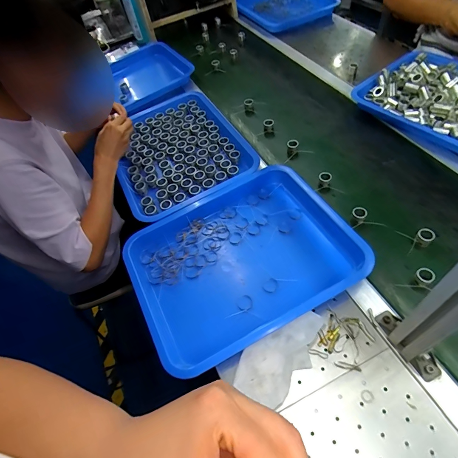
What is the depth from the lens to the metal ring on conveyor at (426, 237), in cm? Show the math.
Edges: (415, 237), (435, 237)
Actual size parallel to the image plane ~ 3.6 cm
Size in pixels = 435 - 415 = 20 px
Focal length ~ 310 px
Distance = focal length * actual size / size in pixels = 310 * 3.6 / 20 = 55.8 cm
